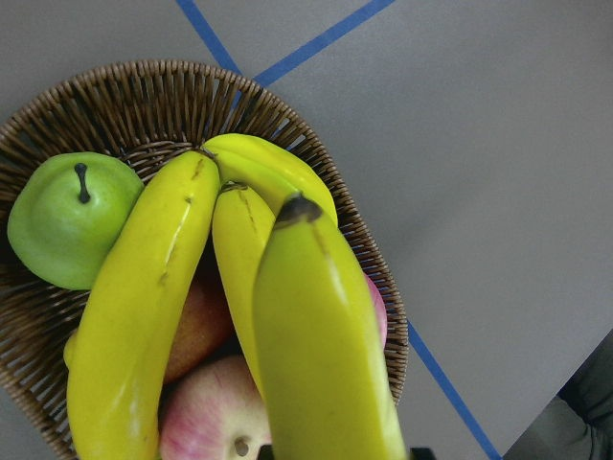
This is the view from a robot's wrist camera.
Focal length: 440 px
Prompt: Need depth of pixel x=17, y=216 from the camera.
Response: Around 0.226 m.

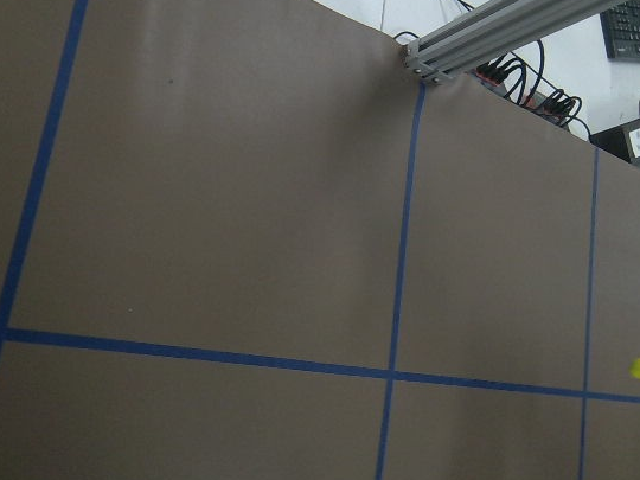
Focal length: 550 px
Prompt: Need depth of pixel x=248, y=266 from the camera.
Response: Around 0.546 m.

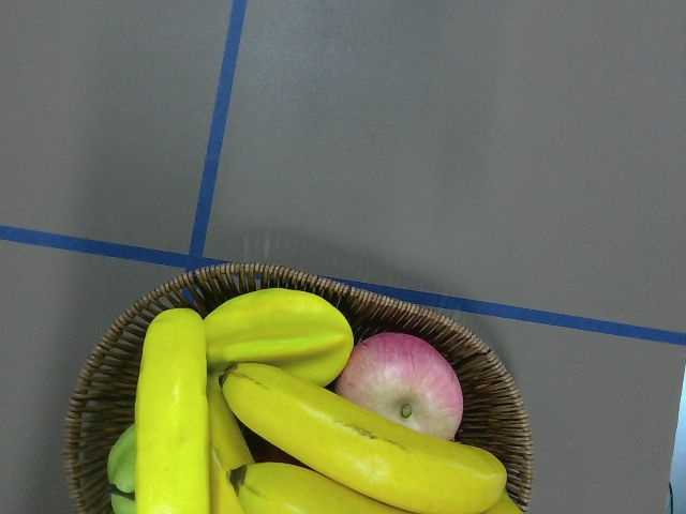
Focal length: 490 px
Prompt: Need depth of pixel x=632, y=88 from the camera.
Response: Around 0.404 m.

